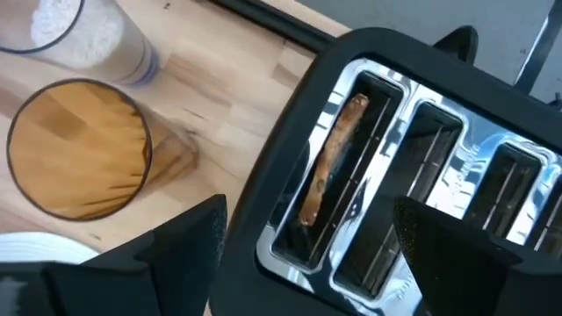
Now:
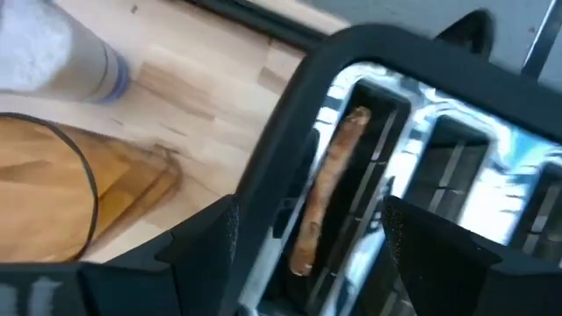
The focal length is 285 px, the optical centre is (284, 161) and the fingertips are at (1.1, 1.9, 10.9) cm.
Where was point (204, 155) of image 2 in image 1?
[220, 138]
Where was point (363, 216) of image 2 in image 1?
[361, 181]
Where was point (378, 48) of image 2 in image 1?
[378, 47]
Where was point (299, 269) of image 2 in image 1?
[307, 217]
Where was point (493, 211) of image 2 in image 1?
[460, 181]
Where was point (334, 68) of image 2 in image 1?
[340, 65]
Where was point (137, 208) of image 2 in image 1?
[161, 178]
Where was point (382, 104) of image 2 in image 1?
[380, 93]
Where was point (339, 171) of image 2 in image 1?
[343, 140]
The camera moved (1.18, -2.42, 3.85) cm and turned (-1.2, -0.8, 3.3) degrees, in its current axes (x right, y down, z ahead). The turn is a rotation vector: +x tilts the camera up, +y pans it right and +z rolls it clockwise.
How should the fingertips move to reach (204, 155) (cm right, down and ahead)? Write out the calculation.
In image 1: (220, 138)
Lens distortion: small
Without the rotation = (220, 138) rotated by (1.2, 0.8, -3.3) degrees = (223, 136)
Shift in x = 223 - 204 = 19 px
Pixels from centre = 223 - 284 = -61 px
Depth = (focal length × move right - pixels from centre × move ahead) / shift = (285 × 1.18 - (-61) × 3.85) / 19 = (336.3 - (-234.85)) / 19 = 571.15 / 19 = 30.1 cm
Right of the camera = (x - centre x) × depth / focal length = (204 - 284) × 30.1 / 285 = -8.4 cm
Down from the camera = (y - centre y) × depth / focal length = (155 - 161) × 30.1 / 285 = -0.6 cm
From the fingertips = (right, down, depth) - fingertips = (-8.4, -0.6, 30.1) - (1.1, 1.9, 10.9) = (-9.5, -2.5, 19.2) cm
Is that point where the fingertips would close? no
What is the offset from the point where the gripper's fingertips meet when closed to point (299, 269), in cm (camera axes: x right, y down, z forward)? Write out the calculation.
In image 1: (307, 217)
Lens distortion: small
Without the rotation = (307, 217) rotated by (1.2, 0.8, -3.3) degrees = (314, 209)
Shift in y = 209 - 269 = -60 px
Pixels from centre = 209 - 161 = 48 px
Depth = (focal length × move down - pixels from centre × move ahead) / shift = (285 × (-2.42) - 48 × 3.85) / (-60) = (-689.7 - 184.8) / (-60) = -874.5 / (-60) = 14.6 cm
Right of the camera = (x - centre x) × depth / focal length = (299 - 284) × 14.6 / 285 = 0.8 cm
Down from the camera = (y - centre y) × depth / focal length = (269 - 161) × 14.6 / 285 = 5.5 cm
From the fingertips = (right, down, depth) - fingertips = (0.8, 5.5, 14.6) - (1.1, 1.9, 10.9) = (-0.3, 3.6, 3.7) cm
Is that point where the fingertips would close? no
